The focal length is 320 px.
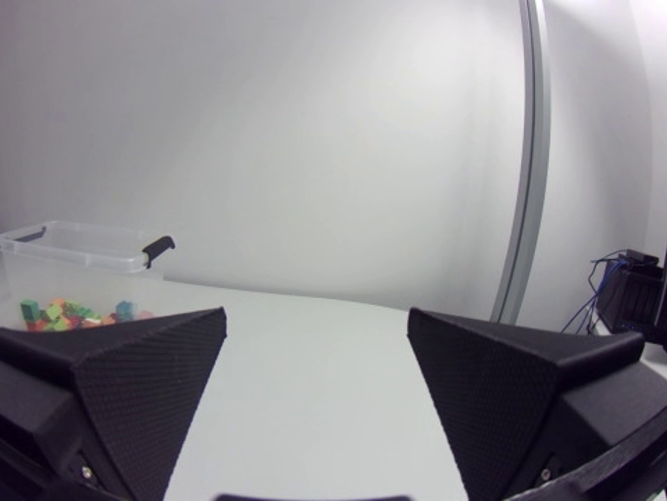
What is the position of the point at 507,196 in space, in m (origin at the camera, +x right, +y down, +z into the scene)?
(0.539, -0.158, 0.859)

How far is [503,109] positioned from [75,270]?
108.0cm

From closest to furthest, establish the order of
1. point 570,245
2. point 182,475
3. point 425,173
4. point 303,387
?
1. point 182,475
2. point 303,387
3. point 425,173
4. point 570,245

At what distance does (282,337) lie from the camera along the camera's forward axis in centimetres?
57.2

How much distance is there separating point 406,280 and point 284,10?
0.808 metres

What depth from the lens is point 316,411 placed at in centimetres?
38.1

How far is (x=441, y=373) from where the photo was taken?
0.084 metres

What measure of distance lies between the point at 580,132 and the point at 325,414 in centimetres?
119.0

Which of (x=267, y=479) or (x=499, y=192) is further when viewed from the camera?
(x=499, y=192)

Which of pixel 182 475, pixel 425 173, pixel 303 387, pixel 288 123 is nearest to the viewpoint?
pixel 182 475

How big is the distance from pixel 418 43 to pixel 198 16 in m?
0.607

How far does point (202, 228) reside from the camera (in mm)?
746

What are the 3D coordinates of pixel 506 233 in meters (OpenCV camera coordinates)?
(0.542, -0.048, 0.885)

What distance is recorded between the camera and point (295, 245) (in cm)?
79.3

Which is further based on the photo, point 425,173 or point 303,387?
point 425,173

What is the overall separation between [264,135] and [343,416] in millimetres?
629

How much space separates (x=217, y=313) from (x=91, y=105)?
35.99 inches

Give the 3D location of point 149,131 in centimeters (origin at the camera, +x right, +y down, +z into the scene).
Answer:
(-46.7, -29.8, 66.4)

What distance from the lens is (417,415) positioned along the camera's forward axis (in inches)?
15.36

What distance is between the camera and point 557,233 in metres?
0.894

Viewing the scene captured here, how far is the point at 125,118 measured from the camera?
643 mm

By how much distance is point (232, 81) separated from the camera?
672mm
